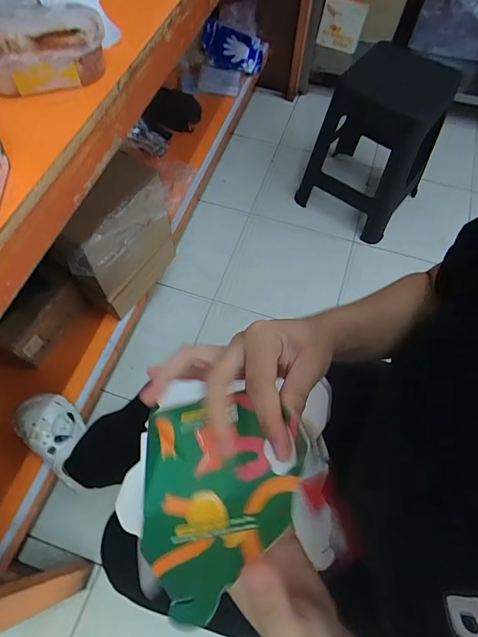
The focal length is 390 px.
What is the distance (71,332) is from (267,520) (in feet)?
3.025

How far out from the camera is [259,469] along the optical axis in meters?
0.238

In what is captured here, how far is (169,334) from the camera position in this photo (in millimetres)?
1335

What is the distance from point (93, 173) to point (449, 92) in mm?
1126

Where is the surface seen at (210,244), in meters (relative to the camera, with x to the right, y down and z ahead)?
(-0.101, -0.264, 1.407)

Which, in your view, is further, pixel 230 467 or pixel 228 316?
pixel 228 316

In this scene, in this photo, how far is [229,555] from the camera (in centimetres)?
20.6

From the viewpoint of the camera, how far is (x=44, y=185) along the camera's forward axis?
15.92 inches

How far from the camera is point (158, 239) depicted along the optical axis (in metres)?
1.006

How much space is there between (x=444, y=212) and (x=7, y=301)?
4.959 feet

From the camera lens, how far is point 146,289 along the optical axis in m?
1.078

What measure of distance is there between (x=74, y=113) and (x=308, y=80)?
1.486 meters

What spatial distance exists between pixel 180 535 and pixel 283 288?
128.0 cm

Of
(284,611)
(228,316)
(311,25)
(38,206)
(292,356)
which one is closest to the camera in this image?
(284,611)

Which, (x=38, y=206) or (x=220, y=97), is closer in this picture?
(x=38, y=206)

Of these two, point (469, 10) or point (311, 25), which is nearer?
point (469, 10)

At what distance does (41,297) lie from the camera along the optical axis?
91.7 cm

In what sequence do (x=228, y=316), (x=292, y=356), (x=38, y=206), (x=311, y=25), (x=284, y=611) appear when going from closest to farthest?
(x=284, y=611)
(x=292, y=356)
(x=38, y=206)
(x=228, y=316)
(x=311, y=25)

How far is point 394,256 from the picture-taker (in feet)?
4.684

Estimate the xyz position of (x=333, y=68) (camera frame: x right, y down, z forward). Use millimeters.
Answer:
(397, -1047, 1651)

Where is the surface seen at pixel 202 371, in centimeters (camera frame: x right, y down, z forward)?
(-2.6, 3.7, 27.7)

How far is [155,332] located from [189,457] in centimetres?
109.4

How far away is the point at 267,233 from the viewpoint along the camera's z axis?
1.435 metres
